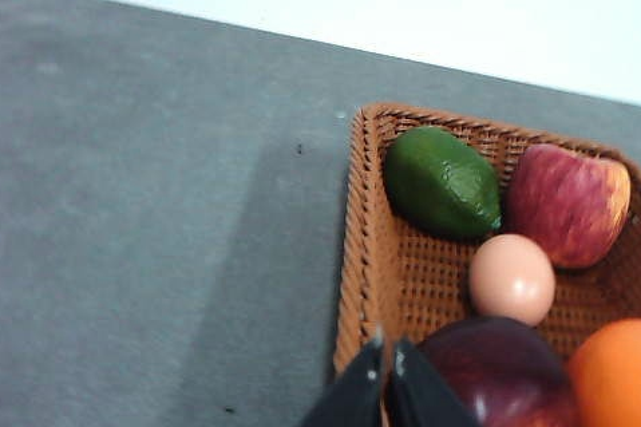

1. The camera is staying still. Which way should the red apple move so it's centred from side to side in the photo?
Left.
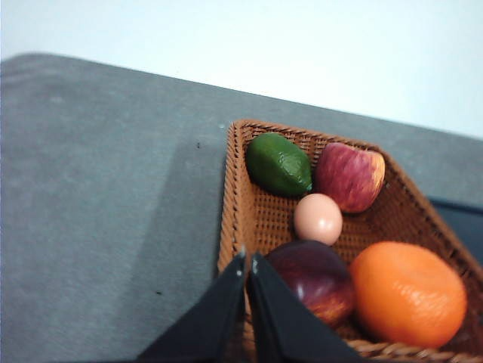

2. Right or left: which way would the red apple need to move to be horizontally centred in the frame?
Left.
